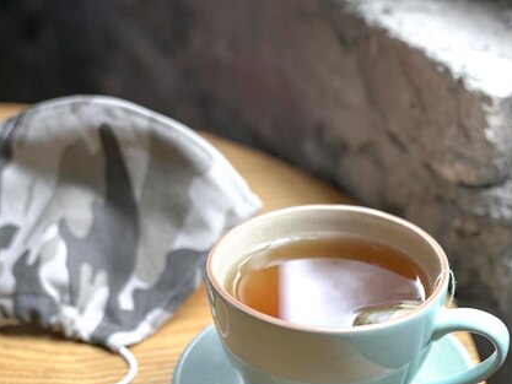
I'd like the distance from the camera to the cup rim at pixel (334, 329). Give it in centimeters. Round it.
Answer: 48 cm
